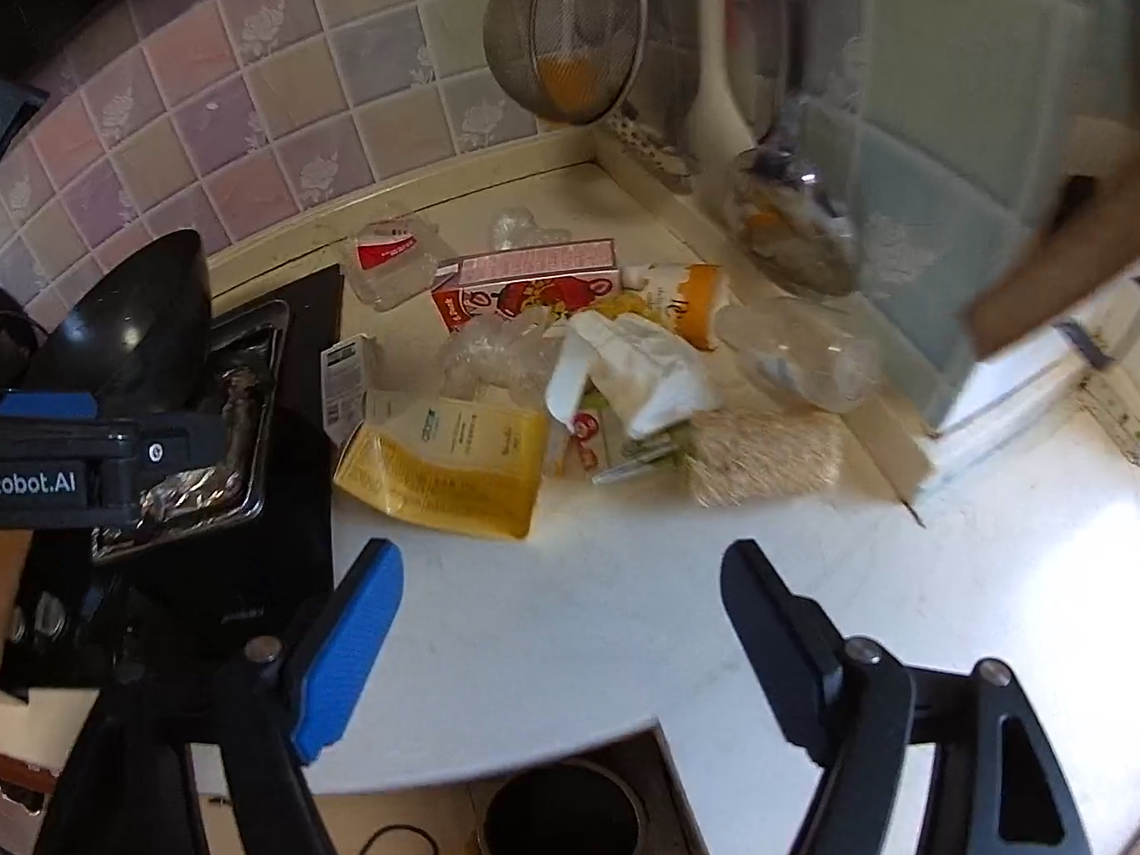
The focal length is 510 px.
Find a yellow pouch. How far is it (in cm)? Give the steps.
Position in the image: (449, 465)
Edge pixels: (348, 448), (541, 480)
Apparent span = sqrt((541 - 348)**2 + (480 - 448)**2) = 196 px
Actual span ~ 11.3 cm
Depth = focal length * actual span / apparent span = 510 * 11.3 / 196 = 29.4 cm
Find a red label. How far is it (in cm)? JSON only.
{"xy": [388, 250], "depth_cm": 45.0}
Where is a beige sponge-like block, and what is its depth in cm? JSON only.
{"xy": [764, 456], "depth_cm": 24.2}
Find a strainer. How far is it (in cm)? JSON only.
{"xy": [564, 43], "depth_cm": 25.8}
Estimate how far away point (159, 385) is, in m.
0.26
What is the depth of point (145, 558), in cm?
28.7
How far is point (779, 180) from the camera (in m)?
0.25
